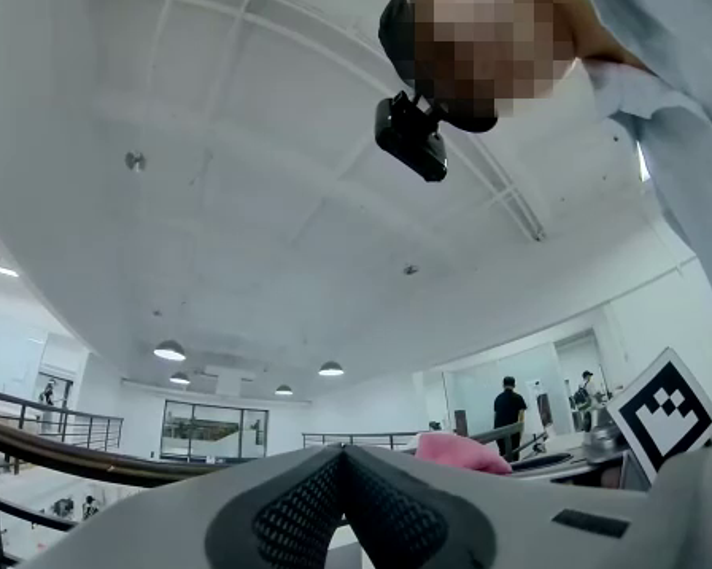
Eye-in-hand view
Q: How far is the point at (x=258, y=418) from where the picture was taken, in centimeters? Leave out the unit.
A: 576.4
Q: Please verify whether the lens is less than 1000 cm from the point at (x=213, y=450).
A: yes
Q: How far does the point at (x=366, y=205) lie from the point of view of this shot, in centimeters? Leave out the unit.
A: 285.8
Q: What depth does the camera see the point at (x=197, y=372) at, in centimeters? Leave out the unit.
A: 535.3
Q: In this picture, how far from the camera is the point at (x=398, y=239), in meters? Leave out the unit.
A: 3.393
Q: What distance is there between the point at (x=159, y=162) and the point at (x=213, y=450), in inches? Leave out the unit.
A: 269.2
